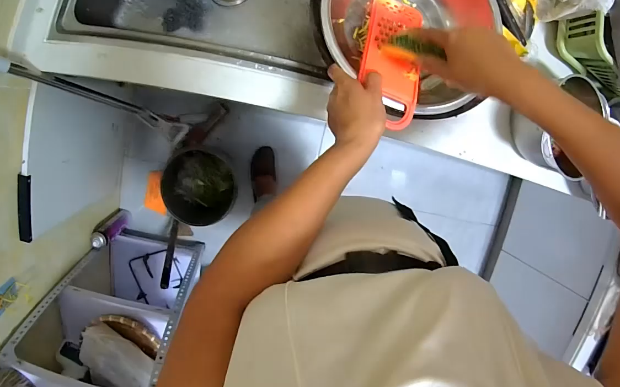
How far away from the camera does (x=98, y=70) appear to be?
0.466 meters

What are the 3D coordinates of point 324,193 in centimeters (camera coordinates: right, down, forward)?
(1.6, 0.0, 35.7)

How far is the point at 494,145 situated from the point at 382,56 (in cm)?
35.1

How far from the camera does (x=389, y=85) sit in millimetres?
421

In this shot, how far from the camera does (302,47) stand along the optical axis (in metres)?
0.722

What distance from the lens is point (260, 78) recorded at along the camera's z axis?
532 mm

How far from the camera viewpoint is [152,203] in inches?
49.28

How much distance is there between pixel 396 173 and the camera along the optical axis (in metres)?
1.371

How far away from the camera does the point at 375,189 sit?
4.573 feet

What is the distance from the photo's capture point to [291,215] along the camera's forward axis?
33.7 centimetres

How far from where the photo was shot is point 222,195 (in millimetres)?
1188

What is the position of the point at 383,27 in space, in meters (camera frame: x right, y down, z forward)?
(0.101, -0.246, 0.449)

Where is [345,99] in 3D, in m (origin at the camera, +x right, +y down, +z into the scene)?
(0.040, -0.110, 0.385)

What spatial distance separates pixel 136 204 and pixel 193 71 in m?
0.964

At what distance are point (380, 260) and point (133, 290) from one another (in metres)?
1.213

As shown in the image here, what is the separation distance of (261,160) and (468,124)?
2.823 ft

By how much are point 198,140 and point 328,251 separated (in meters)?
0.961
